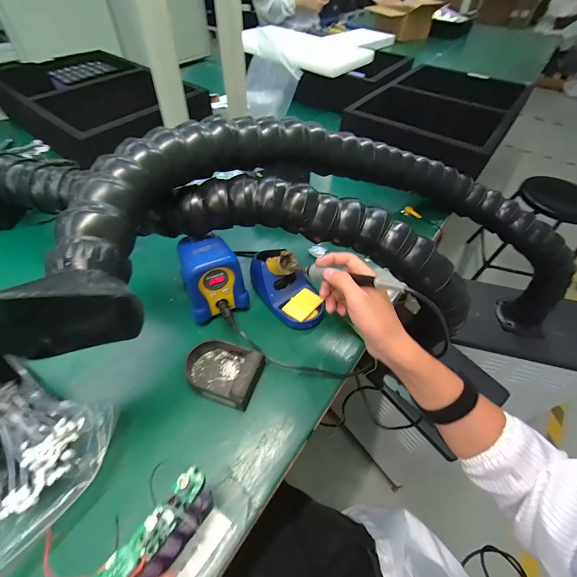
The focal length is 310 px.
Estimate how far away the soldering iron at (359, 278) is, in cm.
39.2
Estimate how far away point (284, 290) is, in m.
0.465
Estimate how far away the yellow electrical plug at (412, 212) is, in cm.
71.7
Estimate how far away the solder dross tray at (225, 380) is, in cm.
42.9
